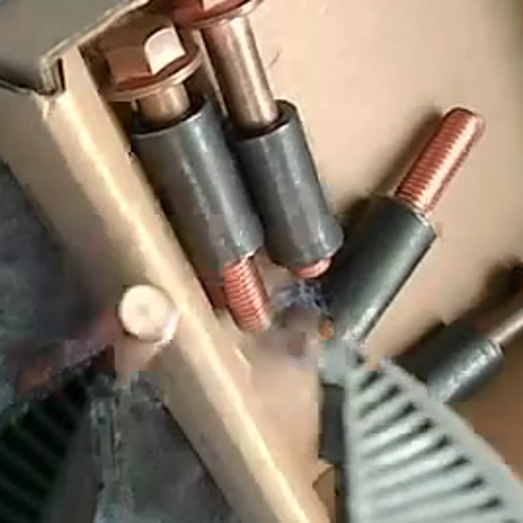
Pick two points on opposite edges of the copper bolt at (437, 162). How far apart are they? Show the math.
Real size ≈ 2.7 cm
Endpoints: (409, 206), (471, 111)
Size in pixels = √((471 - 409)² + (206 - 111)²) = 113 px
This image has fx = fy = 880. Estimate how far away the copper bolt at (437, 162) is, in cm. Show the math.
Depth = focal length × real size / size in pixels = 880 × 2.7 / 113 = 21.0 cm
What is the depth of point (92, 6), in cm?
13.0
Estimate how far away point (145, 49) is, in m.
0.157
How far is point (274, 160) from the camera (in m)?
0.177
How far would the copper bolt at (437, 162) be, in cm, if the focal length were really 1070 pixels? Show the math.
Depth = focal length × real size / size in pixels = 1070 × 2.7 / 113 = 25.6 cm
